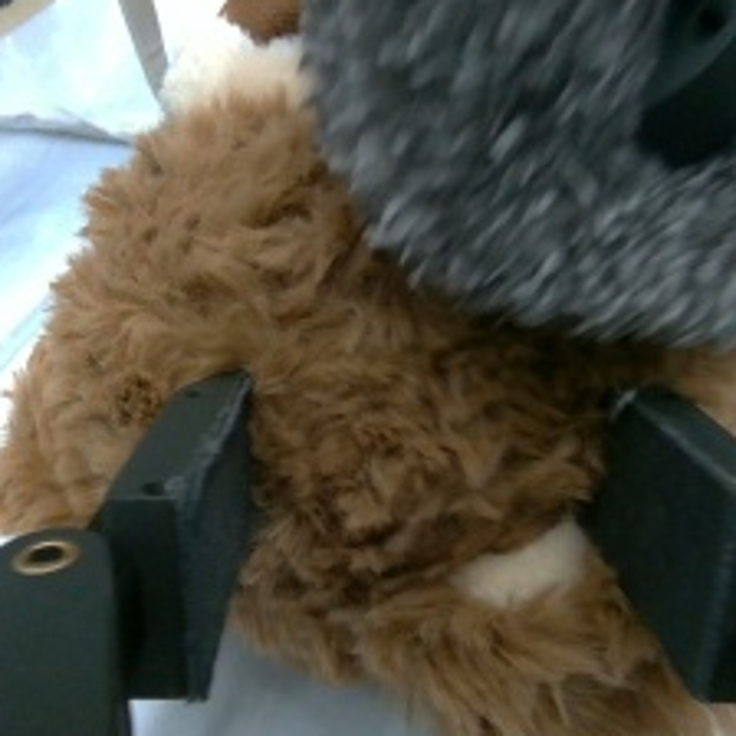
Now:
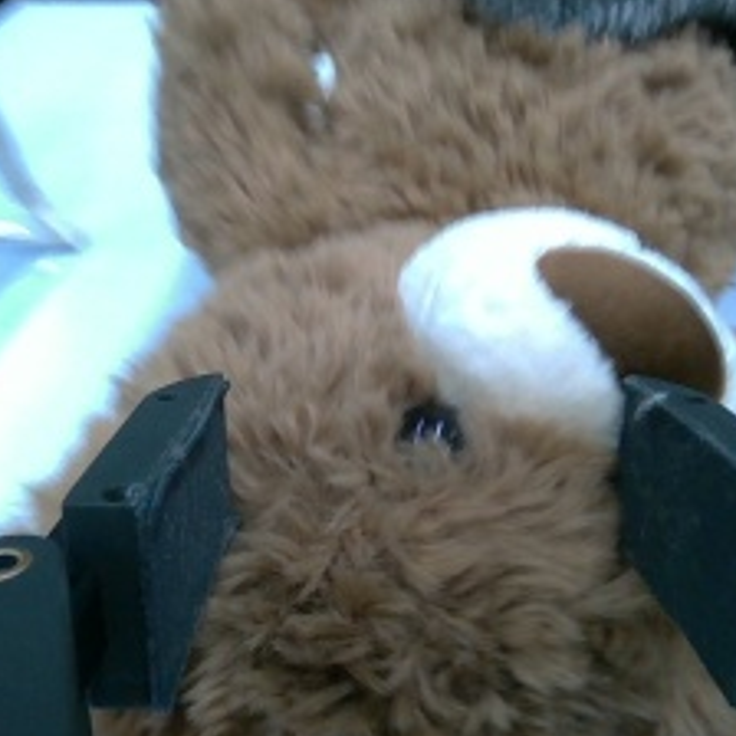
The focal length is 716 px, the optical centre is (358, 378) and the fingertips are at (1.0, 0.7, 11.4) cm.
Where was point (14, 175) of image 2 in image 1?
[159, 68]
